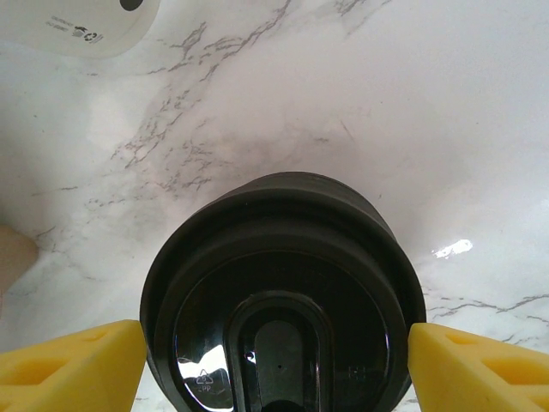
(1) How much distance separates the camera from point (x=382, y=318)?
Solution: 0.091 metres
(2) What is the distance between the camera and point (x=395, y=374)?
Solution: 0.094 metres
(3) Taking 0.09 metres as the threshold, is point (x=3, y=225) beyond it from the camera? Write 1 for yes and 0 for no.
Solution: 1
